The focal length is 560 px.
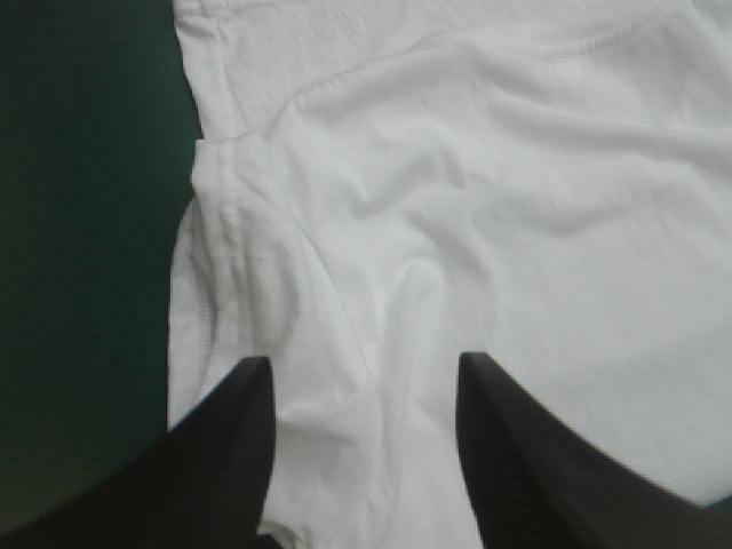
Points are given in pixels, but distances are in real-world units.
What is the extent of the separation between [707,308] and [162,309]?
10.59 inches

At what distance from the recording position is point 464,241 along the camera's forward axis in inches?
11.32

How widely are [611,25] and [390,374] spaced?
0.246 m

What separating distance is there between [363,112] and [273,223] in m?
0.090

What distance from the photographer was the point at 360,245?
0.280 meters

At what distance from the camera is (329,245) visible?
0.278m

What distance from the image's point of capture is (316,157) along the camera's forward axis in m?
0.291

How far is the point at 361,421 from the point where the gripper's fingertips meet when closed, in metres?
0.144

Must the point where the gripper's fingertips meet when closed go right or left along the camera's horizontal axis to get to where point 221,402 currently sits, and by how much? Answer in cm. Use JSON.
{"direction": "left", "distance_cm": 2.5}

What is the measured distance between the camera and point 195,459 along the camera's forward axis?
3.10 inches

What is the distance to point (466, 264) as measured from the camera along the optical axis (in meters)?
0.284

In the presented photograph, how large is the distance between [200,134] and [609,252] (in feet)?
0.716

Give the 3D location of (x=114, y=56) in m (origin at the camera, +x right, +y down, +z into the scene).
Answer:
(-0.128, -0.098, 0.296)

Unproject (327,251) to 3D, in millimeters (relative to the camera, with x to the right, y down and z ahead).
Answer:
(-17, 2, 278)

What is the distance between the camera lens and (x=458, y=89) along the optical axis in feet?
1.030

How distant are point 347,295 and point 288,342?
3.6cm

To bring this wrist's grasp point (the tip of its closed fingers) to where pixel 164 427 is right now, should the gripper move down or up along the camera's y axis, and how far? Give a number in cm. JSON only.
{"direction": "down", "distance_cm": 4.6}

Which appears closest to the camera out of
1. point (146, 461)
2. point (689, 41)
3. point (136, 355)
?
point (146, 461)

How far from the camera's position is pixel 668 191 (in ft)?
1.017

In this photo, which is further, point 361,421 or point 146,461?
point 361,421

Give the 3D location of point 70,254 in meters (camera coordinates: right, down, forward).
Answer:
(-0.134, 0.004, 0.262)

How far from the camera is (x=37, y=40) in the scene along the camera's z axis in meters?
0.293

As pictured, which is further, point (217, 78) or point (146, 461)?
point (217, 78)

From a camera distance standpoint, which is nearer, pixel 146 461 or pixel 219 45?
pixel 146 461

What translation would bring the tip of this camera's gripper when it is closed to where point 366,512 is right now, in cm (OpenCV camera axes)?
(0.1, 8.3, 12.5)

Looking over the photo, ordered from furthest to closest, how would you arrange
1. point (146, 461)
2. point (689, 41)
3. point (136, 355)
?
point (689, 41) → point (136, 355) → point (146, 461)

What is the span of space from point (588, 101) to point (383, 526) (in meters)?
0.247
